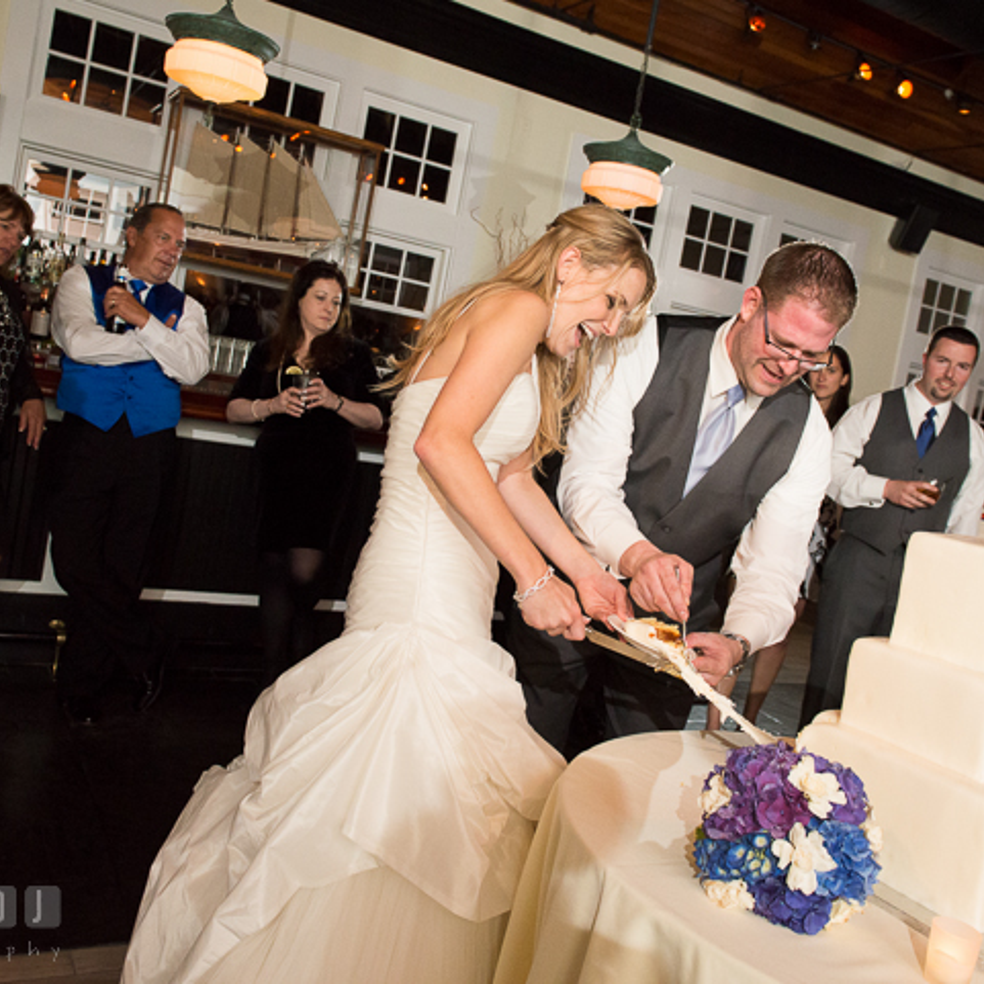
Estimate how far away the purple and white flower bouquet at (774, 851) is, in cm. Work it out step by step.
Endpoints: (786, 744), (786, 927)
Real span: about 21.9 cm
Span in pixels = 927 - 744 = 183 px
Focal length: about 980 px
Distance = focal length * real span / span in pixels = 980 * 21.9 / 183 = 117.3 cm
